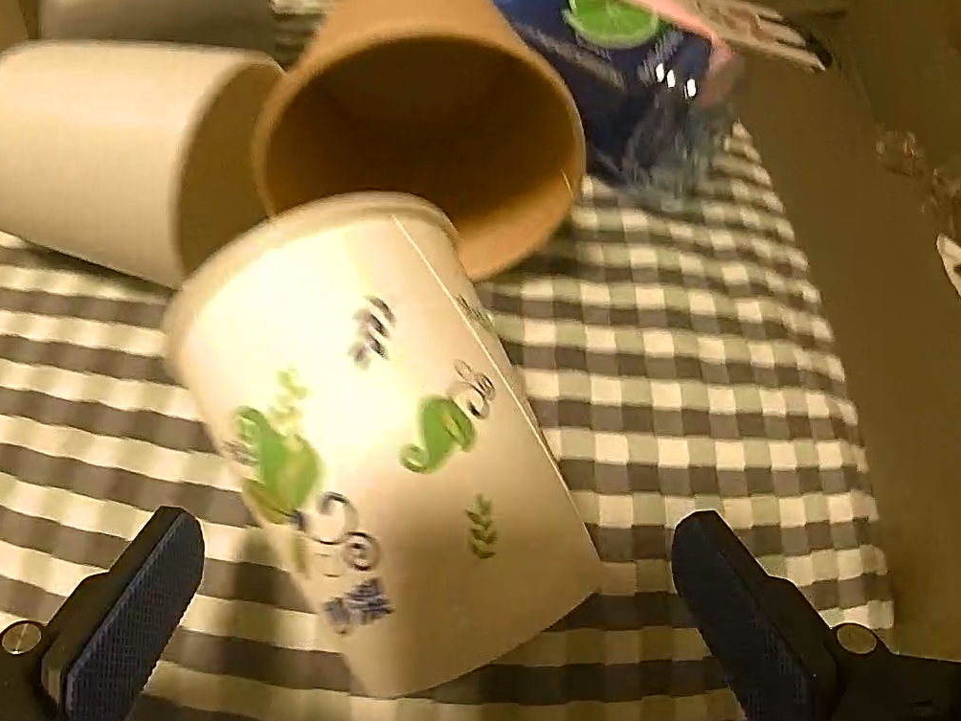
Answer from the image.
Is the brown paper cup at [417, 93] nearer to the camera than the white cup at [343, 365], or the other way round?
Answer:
The white cup is closer.
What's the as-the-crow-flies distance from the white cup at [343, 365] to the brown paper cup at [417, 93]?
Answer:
Estimated: 15 centimeters.
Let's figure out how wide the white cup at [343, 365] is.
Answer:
Maybe 5 centimeters.
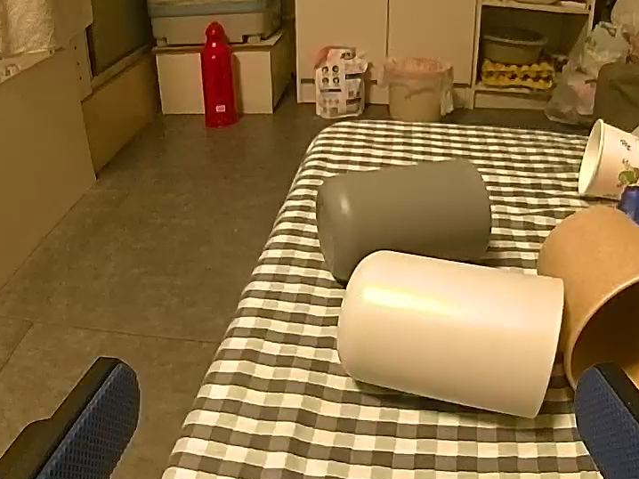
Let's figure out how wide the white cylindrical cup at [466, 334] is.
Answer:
Maybe 6 centimeters.
